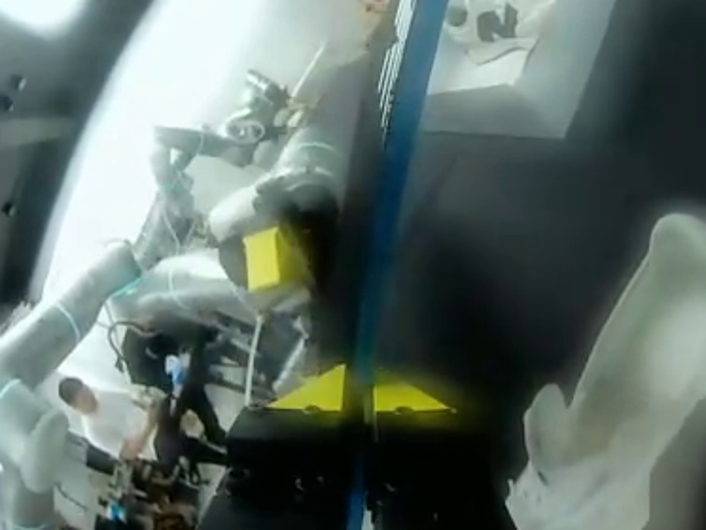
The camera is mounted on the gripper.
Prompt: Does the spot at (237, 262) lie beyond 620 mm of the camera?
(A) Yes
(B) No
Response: B

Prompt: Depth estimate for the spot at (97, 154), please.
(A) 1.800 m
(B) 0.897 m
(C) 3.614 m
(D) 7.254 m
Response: C

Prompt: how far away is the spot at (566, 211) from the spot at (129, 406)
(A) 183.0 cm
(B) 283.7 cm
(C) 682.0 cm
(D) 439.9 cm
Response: B

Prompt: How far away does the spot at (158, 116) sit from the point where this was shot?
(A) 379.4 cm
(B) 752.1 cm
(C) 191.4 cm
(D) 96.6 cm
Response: A

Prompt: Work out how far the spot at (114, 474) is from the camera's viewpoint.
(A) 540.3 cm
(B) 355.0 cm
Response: B

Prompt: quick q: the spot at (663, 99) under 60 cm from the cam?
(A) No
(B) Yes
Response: B

